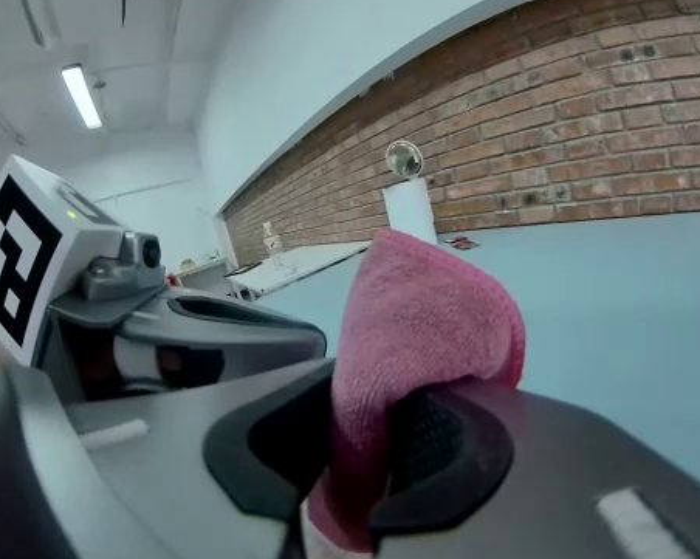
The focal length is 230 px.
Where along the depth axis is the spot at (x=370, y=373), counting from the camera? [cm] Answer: 8.0 cm from the camera.
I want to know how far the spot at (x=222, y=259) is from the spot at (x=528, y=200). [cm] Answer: 351.7 cm or so.
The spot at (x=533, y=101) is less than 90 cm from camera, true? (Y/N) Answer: Y
